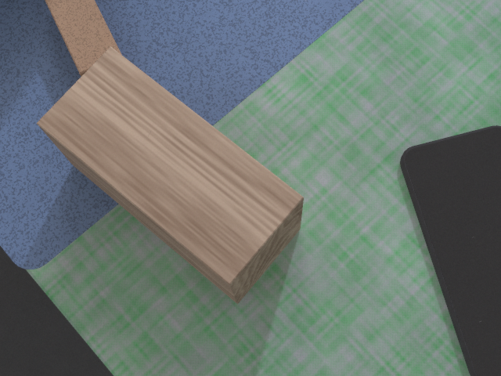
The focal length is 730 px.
Find which of the surface at (189,92) and the surface at (146,164) lies farther from the camera. Answer: surface at (189,92)
Need depth of the block at pixel (174,173) from the camera. Give it in inches. Digits only. Answer: 15.2
From this vantage point, how far off is the surface at (58,74)? Give it in inches. Digits only. Answer: 19.2
Camera distance of the surface at (281,275)? Give it in inches. Digits only. Answer: 17.4
